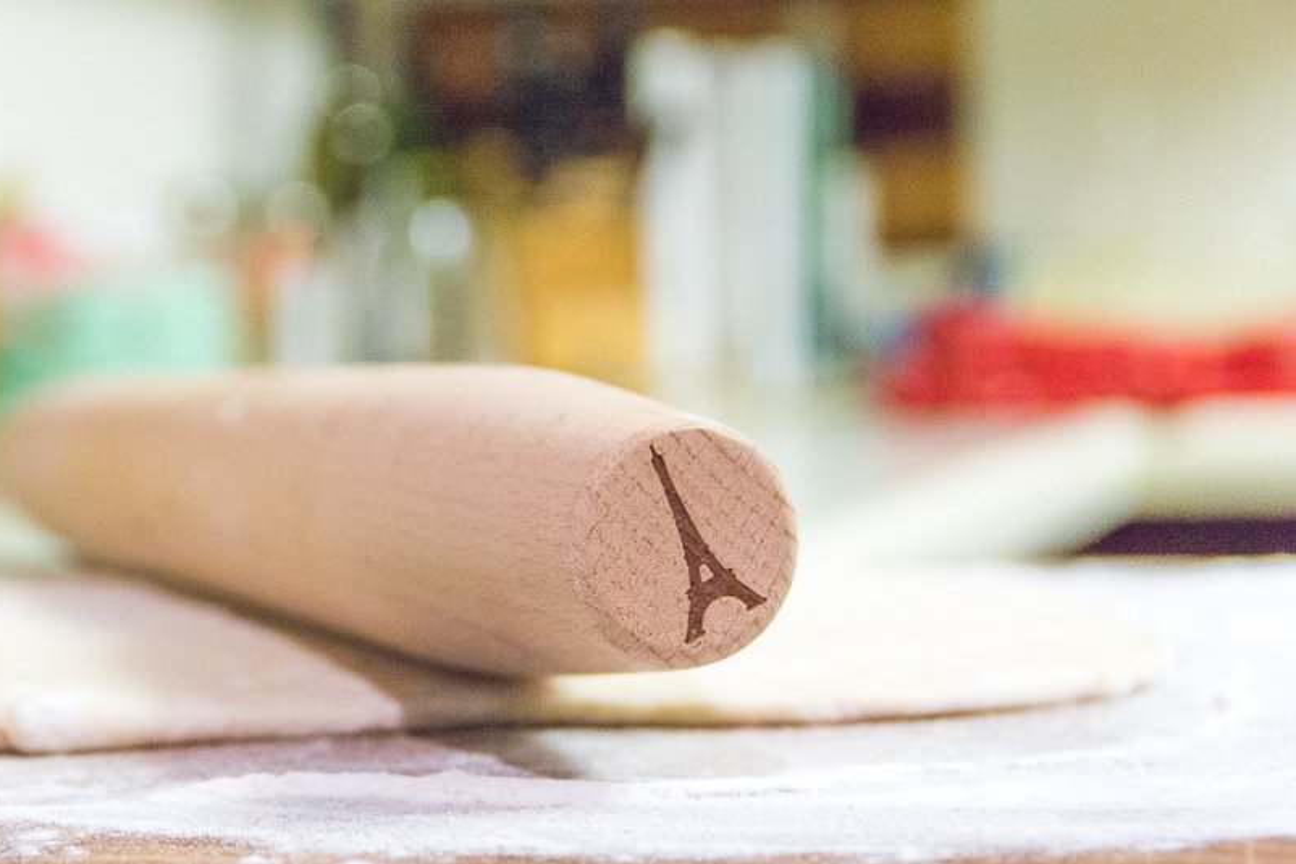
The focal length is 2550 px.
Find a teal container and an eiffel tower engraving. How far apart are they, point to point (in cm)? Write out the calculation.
Teal container: at (104, 338), depth ≈ 143.8 cm
Eiffel tower engraving: at (700, 561), depth ≈ 36.7 cm
Offset across the image ≈ 26.9 cm
Depth offset = 143.8 - 36.7 = 107.1 cm
Distance = √(offset across the image² + depth offset²) = √(26.9² + 107.1²) = 110.4 cm
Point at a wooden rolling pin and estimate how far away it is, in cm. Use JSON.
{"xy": [425, 507], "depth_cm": 40.4}
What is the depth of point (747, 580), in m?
0.369
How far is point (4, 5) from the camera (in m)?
1.872
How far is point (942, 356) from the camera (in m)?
1.633
